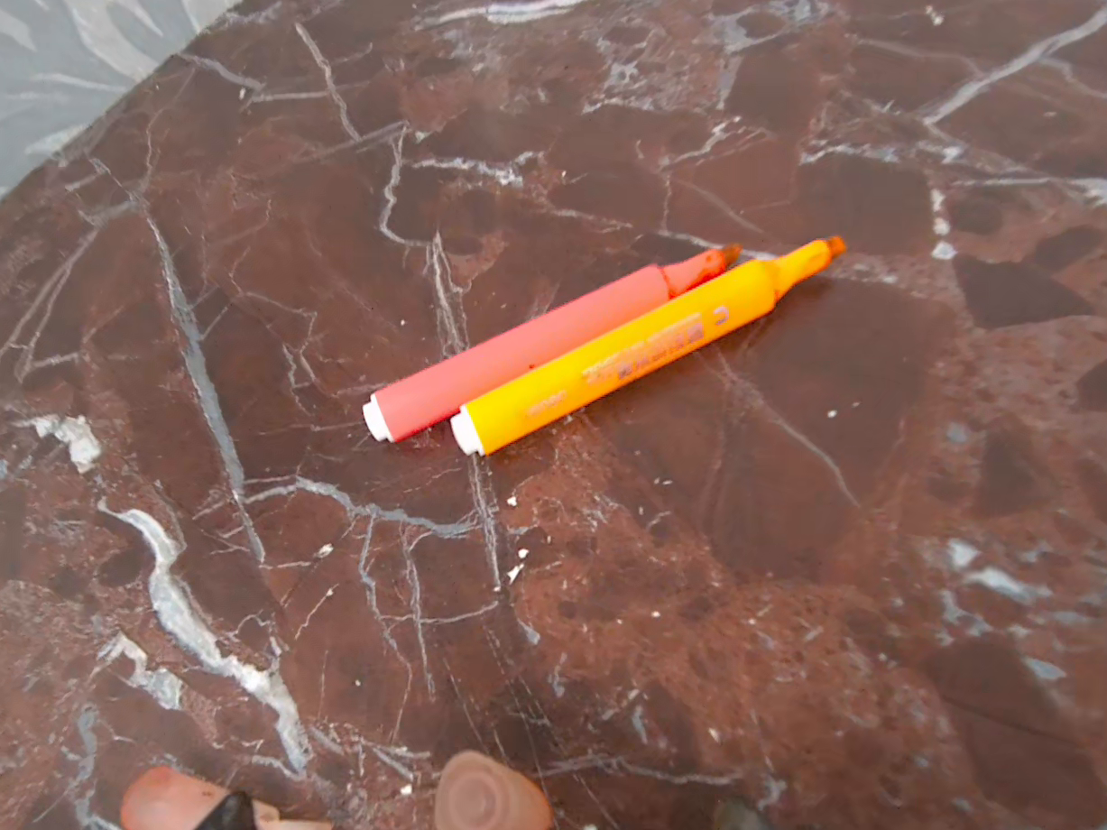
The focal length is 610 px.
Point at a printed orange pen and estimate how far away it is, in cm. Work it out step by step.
Position in the image: (747, 290)
Edge pixels: (456, 439), (843, 245)
Size in the image = sqrt((843 - 456)^2 + (439 - 245)^2) = 433 px
Real size: about 12.5 cm
Depth = focal length * real size / size in the image = 610 * 12.5 / 433 = 17.6 cm
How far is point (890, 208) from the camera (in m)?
0.188
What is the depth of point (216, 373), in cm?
23.6
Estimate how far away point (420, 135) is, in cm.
27.7
